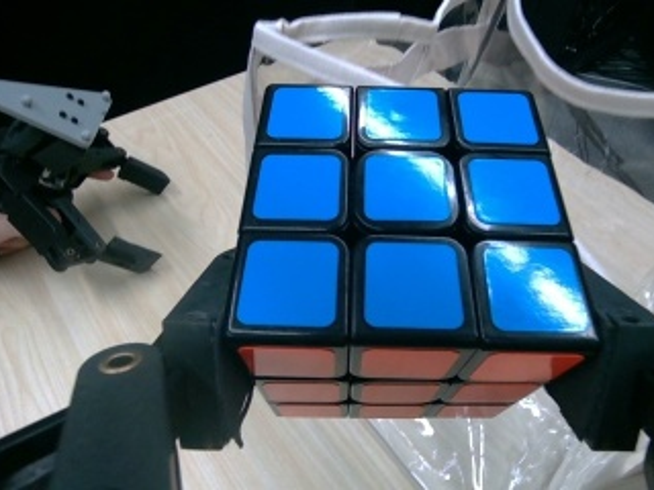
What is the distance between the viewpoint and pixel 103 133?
393mm

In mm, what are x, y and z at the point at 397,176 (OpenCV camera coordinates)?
(13, -13, 81)

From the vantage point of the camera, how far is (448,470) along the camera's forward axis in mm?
274

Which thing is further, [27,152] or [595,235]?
[595,235]

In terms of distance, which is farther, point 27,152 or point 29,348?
point 29,348

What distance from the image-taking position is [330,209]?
0.256ft

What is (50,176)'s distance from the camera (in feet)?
1.055

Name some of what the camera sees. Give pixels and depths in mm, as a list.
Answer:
- cube (401, 239): 74 mm

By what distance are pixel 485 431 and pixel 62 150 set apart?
0.340 m

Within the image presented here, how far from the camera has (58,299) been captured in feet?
1.161

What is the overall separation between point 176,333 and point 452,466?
0.870 feet

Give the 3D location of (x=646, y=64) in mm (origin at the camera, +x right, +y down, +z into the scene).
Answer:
(1316, -744, 1739)

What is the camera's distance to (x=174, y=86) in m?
1.202

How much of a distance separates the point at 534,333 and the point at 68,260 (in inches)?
12.69

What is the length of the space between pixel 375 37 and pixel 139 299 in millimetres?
263

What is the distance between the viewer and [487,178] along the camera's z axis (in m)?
0.080

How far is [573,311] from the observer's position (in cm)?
6.8

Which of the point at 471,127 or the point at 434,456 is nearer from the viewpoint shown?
the point at 471,127
